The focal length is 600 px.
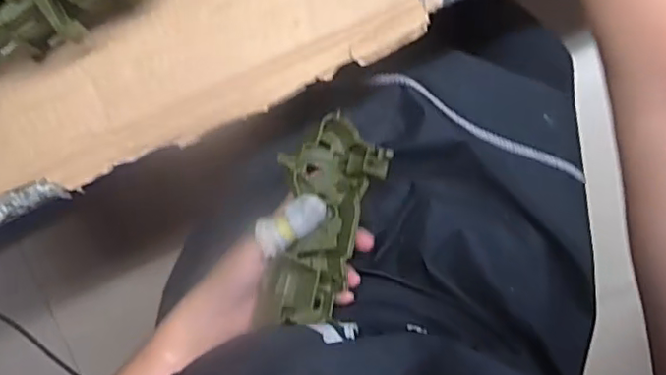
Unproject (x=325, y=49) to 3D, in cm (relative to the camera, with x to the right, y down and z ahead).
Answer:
(-0.5, -9.3, 40.2)

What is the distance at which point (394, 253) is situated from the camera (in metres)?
0.518

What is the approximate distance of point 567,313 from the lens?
1.788 feet

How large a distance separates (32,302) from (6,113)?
2.711ft

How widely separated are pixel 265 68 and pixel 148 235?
33.36 inches

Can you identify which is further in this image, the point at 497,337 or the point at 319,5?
the point at 497,337

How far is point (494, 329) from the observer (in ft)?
1.675

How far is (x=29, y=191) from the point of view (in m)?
0.406

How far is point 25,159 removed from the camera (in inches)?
15.99

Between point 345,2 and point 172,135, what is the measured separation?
147 mm

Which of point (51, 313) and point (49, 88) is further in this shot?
point (51, 313)

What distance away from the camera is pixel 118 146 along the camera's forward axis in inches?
15.83

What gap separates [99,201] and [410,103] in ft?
2.646

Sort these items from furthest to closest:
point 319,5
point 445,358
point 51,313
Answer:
point 51,313 → point 319,5 → point 445,358

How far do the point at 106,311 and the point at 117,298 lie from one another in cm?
3.1

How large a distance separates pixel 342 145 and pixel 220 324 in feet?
0.555

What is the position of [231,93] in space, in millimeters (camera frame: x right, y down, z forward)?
(-69, -63, 403)

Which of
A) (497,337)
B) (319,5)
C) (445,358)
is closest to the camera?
(445,358)

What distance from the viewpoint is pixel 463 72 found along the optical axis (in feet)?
1.903

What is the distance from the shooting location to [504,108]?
0.580m

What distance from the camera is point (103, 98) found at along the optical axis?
1.321 feet

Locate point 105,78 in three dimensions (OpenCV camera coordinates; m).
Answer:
(-0.155, -0.075, 0.403)
